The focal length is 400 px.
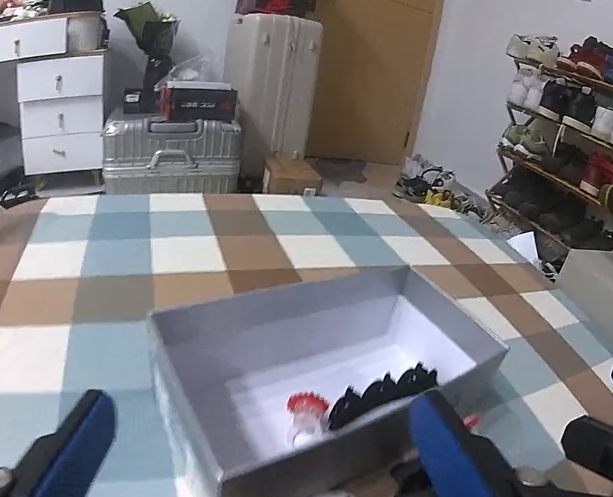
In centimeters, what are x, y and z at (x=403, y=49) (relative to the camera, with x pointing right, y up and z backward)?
(58.6, 117.1, -210.3)

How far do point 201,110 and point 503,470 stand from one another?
134.1 centimetres

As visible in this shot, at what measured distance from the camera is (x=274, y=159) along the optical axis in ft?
5.149

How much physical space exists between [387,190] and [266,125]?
0.752m

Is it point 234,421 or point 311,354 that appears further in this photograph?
point 311,354

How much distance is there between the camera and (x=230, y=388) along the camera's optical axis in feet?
0.747

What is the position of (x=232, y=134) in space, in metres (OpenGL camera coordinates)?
(-0.243, 0.387, -1.306)

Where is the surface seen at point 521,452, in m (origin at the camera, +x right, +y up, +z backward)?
(0.151, -0.132, -0.219)

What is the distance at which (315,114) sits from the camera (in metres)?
2.127

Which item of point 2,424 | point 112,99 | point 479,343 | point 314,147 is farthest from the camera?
point 314,147

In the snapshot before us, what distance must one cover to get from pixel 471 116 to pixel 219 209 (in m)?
1.958

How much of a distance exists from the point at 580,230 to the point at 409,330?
4.751ft

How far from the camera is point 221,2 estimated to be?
1.605 m

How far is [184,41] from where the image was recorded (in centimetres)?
163.8

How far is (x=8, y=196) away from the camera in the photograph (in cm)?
125.6

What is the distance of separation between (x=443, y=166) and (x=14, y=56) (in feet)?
7.161

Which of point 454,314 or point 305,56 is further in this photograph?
point 305,56

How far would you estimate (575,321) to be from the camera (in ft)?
1.289

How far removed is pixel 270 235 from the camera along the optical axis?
1.376 ft

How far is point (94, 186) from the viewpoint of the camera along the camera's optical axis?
140.7 centimetres

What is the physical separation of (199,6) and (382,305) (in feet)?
6.017

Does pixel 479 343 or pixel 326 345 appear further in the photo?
pixel 326 345

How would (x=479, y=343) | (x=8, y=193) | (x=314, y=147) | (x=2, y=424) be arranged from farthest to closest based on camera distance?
(x=314, y=147) → (x=8, y=193) → (x=479, y=343) → (x=2, y=424)
